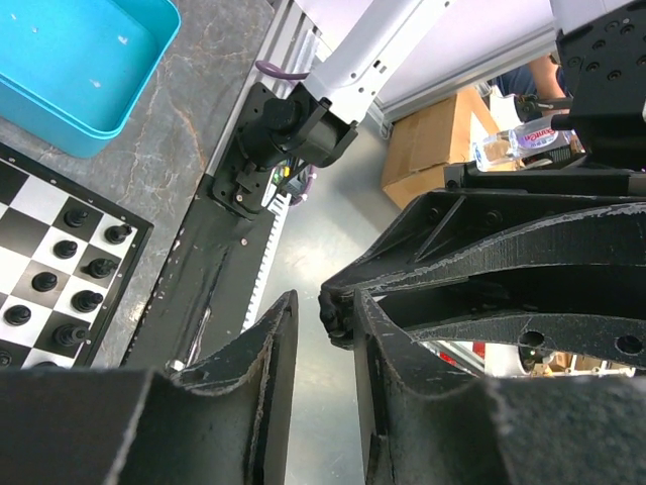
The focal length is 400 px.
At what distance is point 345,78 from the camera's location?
0.402 meters

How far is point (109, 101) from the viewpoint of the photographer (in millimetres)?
399

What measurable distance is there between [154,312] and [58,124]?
19.0 cm

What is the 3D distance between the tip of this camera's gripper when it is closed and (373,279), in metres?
0.023

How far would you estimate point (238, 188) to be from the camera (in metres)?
0.490

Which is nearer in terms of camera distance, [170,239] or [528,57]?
[170,239]

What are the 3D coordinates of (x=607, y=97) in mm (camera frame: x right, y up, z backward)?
(152, 80, -214)

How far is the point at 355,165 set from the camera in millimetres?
706

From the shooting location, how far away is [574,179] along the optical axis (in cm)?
16.6

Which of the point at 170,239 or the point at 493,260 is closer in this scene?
the point at 493,260

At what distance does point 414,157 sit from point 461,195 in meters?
0.558

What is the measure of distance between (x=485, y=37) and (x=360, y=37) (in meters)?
0.374

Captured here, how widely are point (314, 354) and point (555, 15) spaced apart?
1.494 ft

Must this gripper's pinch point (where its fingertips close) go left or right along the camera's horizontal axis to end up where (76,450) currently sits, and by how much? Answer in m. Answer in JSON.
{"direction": "left", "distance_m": 0.017}

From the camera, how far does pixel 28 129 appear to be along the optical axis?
0.340 m

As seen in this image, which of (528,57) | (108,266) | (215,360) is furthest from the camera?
(528,57)

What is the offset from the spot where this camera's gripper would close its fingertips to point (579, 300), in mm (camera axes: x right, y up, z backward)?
(101, -3, -5)

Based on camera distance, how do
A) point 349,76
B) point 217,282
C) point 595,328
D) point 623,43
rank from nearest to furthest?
point 595,328
point 623,43
point 349,76
point 217,282

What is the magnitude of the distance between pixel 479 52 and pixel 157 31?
520 millimetres

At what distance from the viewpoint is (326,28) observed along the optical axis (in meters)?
0.696

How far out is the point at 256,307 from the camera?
0.493 m

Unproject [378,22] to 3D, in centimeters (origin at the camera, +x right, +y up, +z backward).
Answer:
(4.7, 21.5, -38.3)

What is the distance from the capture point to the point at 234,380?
2.57 inches

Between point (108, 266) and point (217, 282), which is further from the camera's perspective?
point (217, 282)

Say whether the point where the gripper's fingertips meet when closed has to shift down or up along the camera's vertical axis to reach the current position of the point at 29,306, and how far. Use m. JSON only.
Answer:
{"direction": "down", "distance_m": 0.031}

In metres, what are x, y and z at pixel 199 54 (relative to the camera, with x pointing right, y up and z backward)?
(-0.165, 0.240, -0.497)

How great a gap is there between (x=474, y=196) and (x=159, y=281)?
33.9cm
